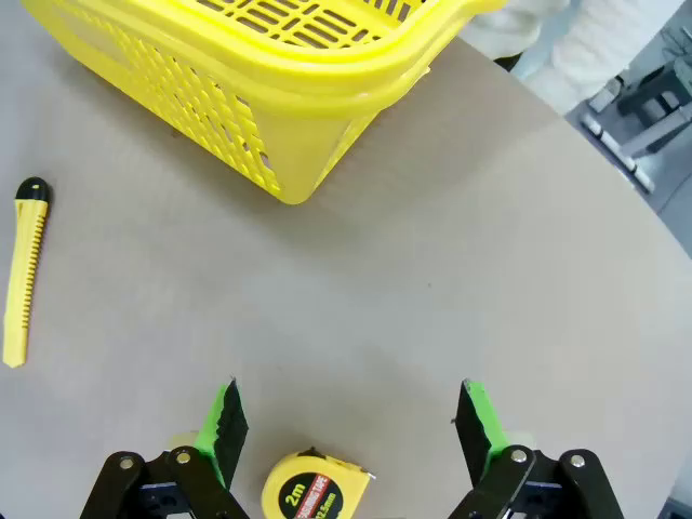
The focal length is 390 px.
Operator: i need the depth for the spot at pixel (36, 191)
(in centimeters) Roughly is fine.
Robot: Roughly 26 cm from the viewpoint.
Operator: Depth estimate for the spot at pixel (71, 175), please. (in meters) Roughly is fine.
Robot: Around 0.28 m.
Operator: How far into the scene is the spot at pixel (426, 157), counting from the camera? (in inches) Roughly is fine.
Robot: Around 11 in.
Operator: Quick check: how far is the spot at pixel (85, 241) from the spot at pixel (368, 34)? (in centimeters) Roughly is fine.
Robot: 29 cm or so.
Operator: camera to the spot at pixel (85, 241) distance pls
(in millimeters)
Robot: The spot at pixel (85, 241) sits about 265 mm away.
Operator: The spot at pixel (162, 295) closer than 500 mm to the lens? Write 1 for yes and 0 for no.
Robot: 1
